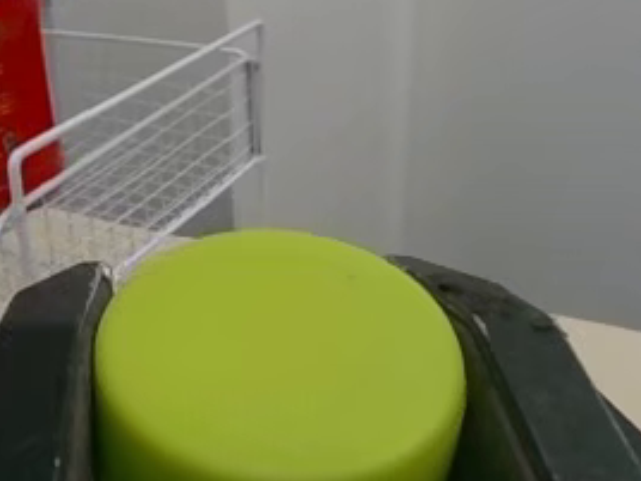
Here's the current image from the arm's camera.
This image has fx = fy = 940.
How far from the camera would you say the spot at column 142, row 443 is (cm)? 7.1
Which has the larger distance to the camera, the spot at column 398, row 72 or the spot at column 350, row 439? spot at column 398, row 72
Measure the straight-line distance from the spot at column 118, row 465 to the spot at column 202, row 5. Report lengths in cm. 68.6
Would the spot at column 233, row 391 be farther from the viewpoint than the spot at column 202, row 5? no
